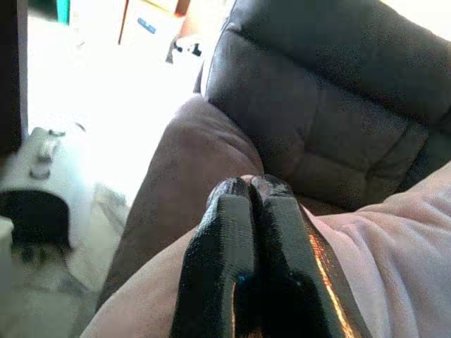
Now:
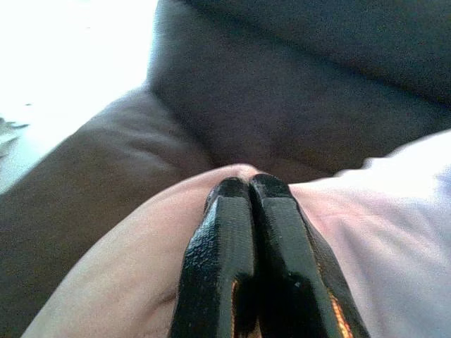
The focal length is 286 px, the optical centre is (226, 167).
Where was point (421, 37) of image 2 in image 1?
[401, 72]
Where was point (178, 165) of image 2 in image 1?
[248, 155]
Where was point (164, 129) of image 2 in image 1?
[231, 130]
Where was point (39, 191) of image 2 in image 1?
[186, 164]
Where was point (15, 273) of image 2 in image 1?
hidden
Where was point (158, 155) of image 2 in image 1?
[236, 147]
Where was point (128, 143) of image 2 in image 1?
[217, 137]
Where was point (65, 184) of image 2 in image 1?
[200, 161]
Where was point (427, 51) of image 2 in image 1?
[404, 81]
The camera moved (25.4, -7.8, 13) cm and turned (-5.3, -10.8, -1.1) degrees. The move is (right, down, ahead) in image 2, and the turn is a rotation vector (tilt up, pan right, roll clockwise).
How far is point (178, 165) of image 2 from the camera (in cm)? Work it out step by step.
Same point in image 1: (248, 155)
Lens distortion: small
Corrected for the turn = (248, 155) rotated by (5.3, 10.8, 1.1) degrees = (305, 128)
Parallax in x = 305 - 178 = 127 px
Pixels from centre = 305 - 226 = 79 px
Depth = (focal length * move right - pixels from centre * move ahead) / parallax = (286 * 25.4 - 79 * 13) / 127 = (7264.4 - 1027) / 127 = 6237.4 / 127 = 49.1 cm
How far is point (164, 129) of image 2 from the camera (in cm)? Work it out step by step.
Same point in image 1: (231, 130)
Lens distortion: small
Corrected for the turn = (231, 130) rotated by (5.3, 10.8, 1.1) degrees = (287, 102)
Parallax in x = 287 - 164 = 123 px
Pixels from centre = 287 - 226 = 61 px
Depth = (focal length * move right - pixels from centre * move ahead) / parallax = (286 * 25.4 - 61 * 13) / 123 = (7264.4 - 793) / 123 = 6471.4 / 123 = 52.6 cm
